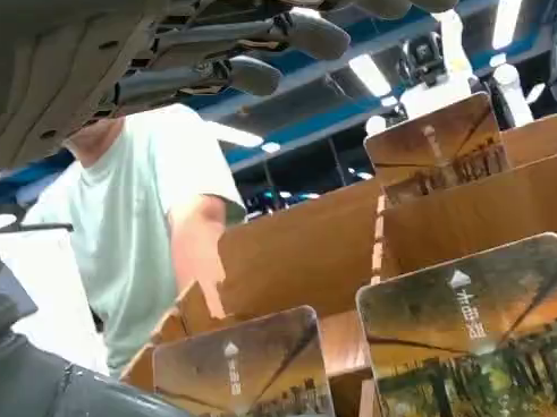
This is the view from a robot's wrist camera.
Input: Roughly how much farther back than the surface at (460,239) is the surface at (100,215)? (Unit: m)
Output: 0.834 meters.
Input: Is distance camera to the surface at (76,328) smaller than 0.99 meters? Return a boolean.
Output: True
Input: Estimate the true distance between the surface at (100,215) and the surface at (76,328). (Unit: m)
Output: 0.375 meters.
Input: Which is nearest the camera out of the surface at (460,218) and the surface at (280,377)?
Output: The surface at (280,377).
